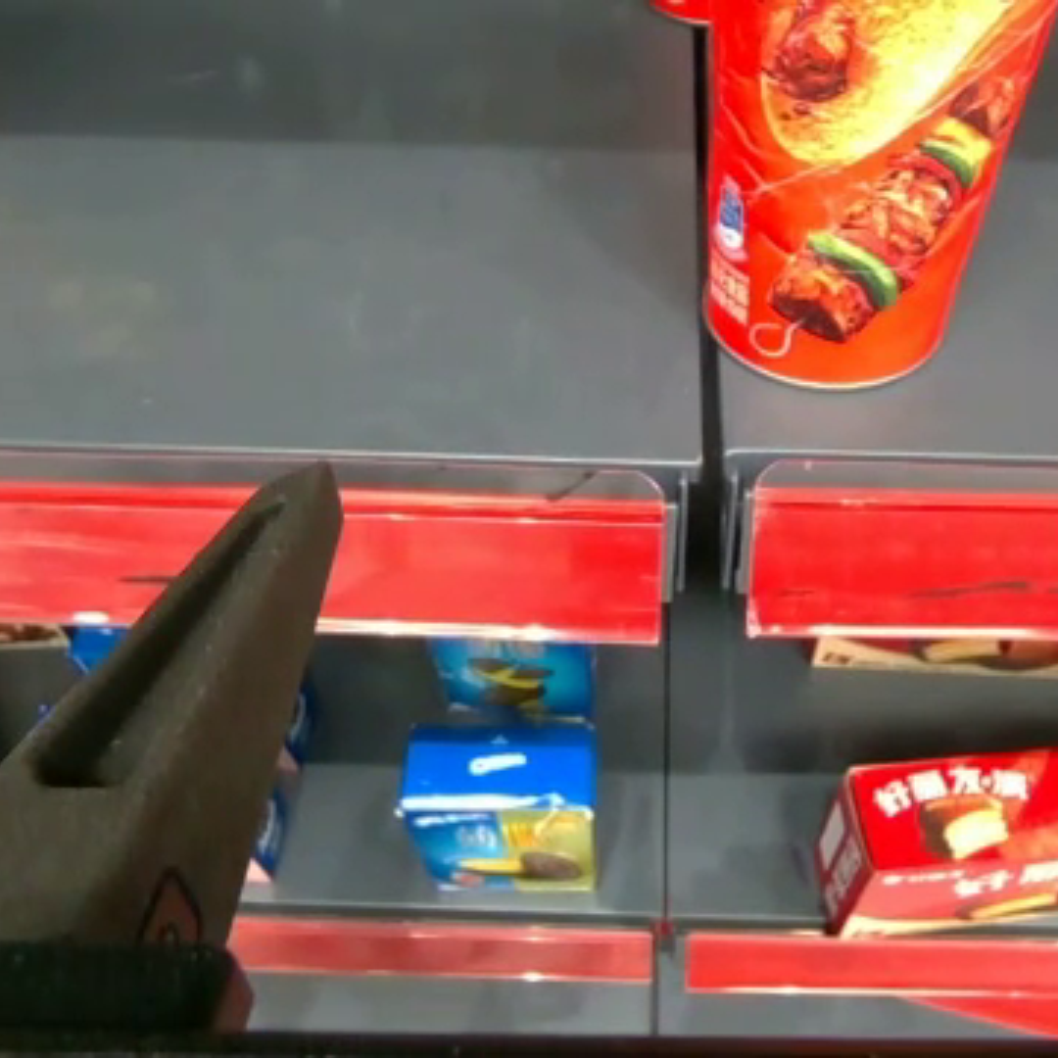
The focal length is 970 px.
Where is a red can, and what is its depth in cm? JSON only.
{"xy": [868, 86], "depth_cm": 18.7}
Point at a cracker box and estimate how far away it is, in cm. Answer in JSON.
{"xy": [997, 836], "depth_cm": 44.3}
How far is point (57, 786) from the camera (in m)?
0.077
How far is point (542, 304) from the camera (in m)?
0.269
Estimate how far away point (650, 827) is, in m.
0.516
